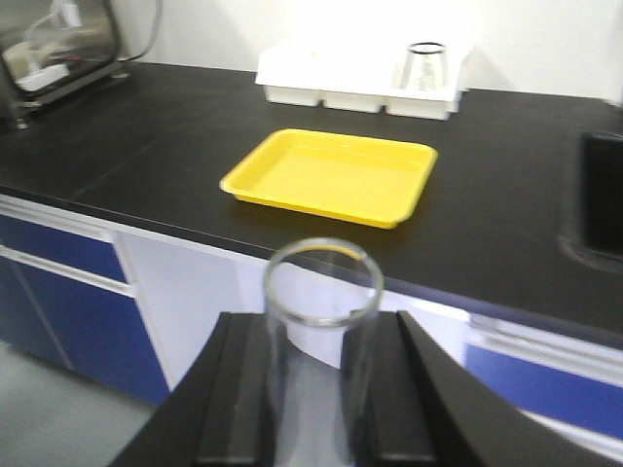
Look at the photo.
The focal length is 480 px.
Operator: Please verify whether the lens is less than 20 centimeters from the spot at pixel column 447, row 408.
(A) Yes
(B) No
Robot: A
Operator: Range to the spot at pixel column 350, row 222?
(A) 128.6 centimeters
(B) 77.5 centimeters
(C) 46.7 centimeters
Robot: B
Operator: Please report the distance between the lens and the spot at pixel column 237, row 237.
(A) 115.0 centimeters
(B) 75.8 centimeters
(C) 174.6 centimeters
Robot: B
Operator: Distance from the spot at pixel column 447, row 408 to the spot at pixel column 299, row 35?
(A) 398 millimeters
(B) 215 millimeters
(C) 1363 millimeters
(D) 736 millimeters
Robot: C
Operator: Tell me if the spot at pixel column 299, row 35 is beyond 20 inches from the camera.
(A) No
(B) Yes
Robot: B
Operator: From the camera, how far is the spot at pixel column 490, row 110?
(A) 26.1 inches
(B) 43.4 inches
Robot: B
